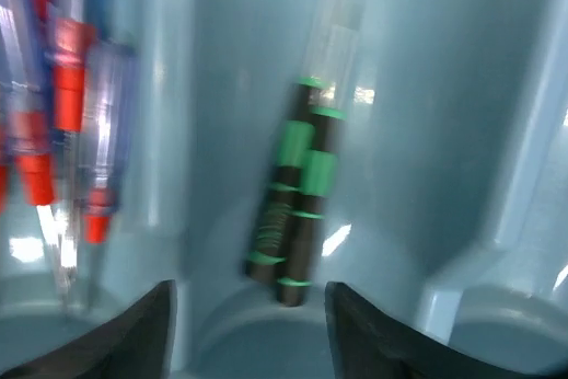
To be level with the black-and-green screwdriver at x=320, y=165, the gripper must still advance 7.3 cm.
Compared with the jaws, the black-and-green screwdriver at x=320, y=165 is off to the right.
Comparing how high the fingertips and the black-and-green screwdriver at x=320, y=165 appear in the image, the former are lower.
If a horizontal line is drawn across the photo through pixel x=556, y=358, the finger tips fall above it.
